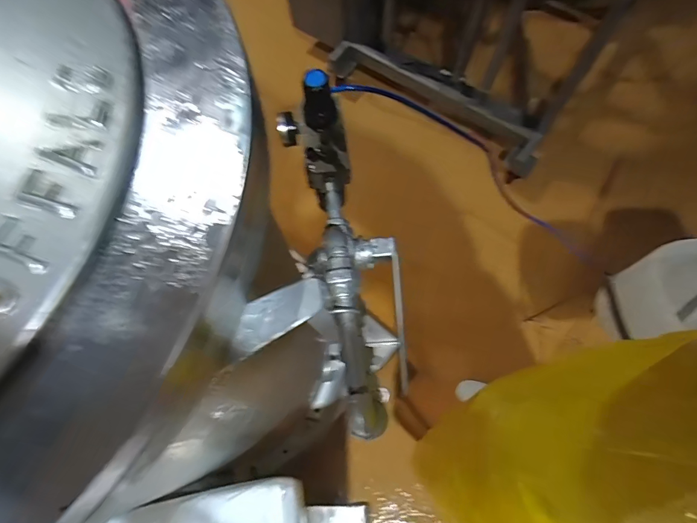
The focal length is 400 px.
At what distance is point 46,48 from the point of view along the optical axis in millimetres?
306

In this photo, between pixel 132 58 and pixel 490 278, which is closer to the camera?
pixel 132 58

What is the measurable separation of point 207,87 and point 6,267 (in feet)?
0.62

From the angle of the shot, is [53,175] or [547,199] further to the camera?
[547,199]

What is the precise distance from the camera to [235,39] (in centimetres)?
33.6

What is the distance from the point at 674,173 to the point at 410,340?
1.41m

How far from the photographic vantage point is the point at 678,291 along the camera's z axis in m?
0.93

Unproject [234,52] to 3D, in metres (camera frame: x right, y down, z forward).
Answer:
(-0.095, -0.175, 0.330)

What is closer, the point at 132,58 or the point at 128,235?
the point at 128,235

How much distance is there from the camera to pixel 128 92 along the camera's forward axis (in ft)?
1.01

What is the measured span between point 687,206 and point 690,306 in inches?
43.84

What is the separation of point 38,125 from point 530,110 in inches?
86.30

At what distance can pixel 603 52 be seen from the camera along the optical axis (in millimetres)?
1909

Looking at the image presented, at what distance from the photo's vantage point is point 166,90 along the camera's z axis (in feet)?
1.04

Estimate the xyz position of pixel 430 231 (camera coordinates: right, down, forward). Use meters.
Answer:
(0.368, -0.136, 1.767)

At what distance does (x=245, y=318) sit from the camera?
1.054ft

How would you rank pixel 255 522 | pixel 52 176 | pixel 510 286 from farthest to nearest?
pixel 510 286 → pixel 255 522 → pixel 52 176

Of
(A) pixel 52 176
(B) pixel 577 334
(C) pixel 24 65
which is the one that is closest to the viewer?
(A) pixel 52 176

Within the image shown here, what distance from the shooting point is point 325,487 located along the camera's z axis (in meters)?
1.37

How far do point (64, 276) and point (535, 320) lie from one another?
1.59 metres

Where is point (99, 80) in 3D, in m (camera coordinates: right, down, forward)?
(-0.189, -0.138, 0.301)

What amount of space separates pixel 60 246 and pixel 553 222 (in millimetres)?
1898

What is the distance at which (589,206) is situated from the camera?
1.78 metres
